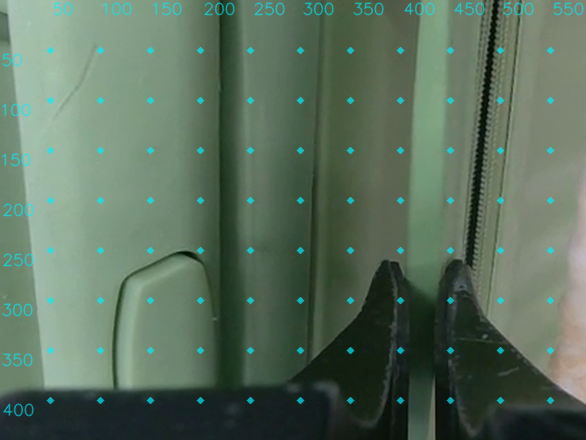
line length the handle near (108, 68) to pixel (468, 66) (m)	0.080
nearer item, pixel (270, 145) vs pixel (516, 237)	pixel (270, 145)
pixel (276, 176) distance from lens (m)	0.127
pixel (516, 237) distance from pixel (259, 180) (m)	0.127
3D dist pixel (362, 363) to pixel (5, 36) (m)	0.087
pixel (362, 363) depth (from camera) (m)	0.090
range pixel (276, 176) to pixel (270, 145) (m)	0.006
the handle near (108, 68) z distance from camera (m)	0.105
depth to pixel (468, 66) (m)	0.142
